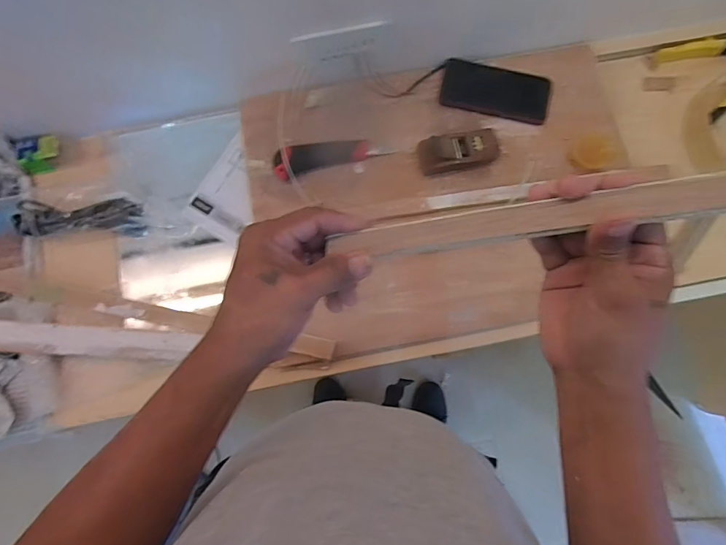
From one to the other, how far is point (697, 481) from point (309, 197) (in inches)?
56.49

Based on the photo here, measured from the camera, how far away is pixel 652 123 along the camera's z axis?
62.3 cm

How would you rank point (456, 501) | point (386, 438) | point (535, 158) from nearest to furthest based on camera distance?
point (456, 501) < point (386, 438) < point (535, 158)

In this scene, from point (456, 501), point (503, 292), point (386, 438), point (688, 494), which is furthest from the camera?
point (688, 494)

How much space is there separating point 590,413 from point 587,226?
4.94 inches

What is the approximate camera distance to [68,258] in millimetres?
593

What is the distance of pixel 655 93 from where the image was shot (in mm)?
642

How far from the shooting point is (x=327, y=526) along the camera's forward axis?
0.751ft

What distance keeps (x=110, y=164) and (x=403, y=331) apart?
0.480 metres

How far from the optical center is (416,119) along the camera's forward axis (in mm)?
617

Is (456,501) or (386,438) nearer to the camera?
(456,501)

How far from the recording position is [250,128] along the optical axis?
61.6cm

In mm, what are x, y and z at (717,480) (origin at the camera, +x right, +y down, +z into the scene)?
(1024, 599, 1193)

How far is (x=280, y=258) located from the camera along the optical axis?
293 mm

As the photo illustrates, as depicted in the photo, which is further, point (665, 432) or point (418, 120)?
point (665, 432)

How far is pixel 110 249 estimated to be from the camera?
0.602 m

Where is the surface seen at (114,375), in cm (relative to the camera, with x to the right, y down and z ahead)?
(-33.1, 13.7, 57.5)

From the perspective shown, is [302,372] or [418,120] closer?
[302,372]

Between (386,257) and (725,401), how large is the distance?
4.619ft

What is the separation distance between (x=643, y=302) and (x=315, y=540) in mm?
234

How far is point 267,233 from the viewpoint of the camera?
296 millimetres

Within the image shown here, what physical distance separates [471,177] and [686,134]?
32.3 centimetres

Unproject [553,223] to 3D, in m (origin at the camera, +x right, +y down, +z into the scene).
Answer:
(0.125, -0.032, 0.275)
